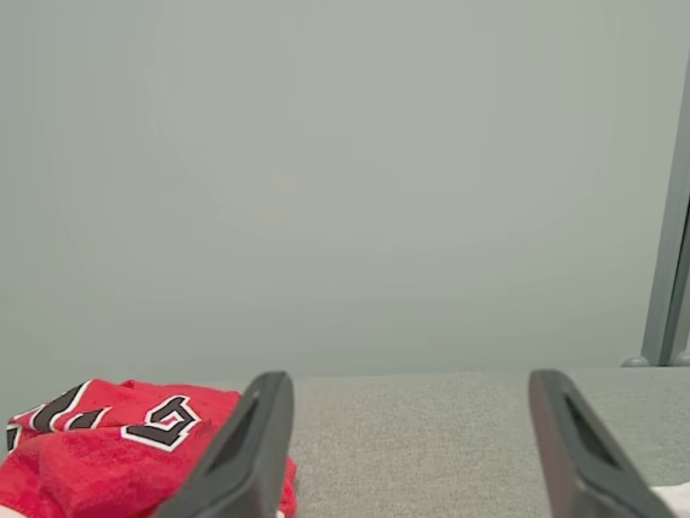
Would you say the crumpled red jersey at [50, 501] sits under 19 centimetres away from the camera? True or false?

False.

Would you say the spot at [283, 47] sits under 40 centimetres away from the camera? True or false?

False.

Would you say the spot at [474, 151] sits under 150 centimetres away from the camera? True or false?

True.

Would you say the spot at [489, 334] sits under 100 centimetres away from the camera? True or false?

True.

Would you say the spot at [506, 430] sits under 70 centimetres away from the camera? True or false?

True.

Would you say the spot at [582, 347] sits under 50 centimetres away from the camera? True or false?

False.

